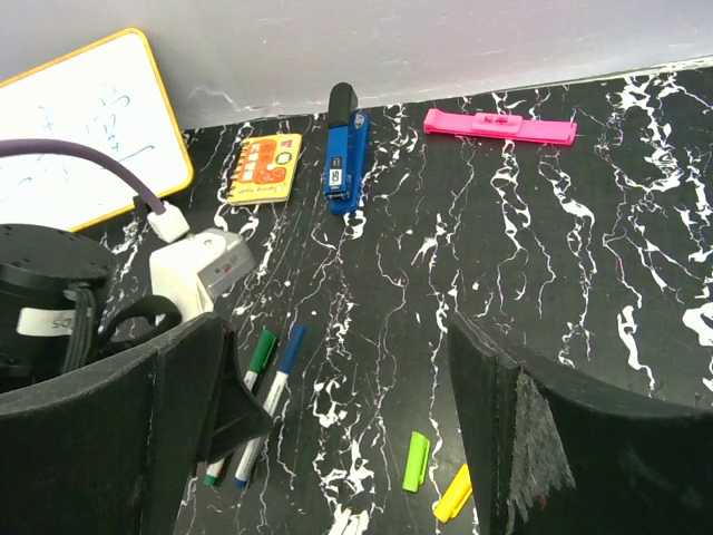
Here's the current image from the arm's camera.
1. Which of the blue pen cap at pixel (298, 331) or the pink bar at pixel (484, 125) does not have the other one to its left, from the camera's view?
the blue pen cap
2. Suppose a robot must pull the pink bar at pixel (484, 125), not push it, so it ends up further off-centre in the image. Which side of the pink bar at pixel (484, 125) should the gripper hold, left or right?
right
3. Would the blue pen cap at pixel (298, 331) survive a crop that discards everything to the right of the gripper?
yes
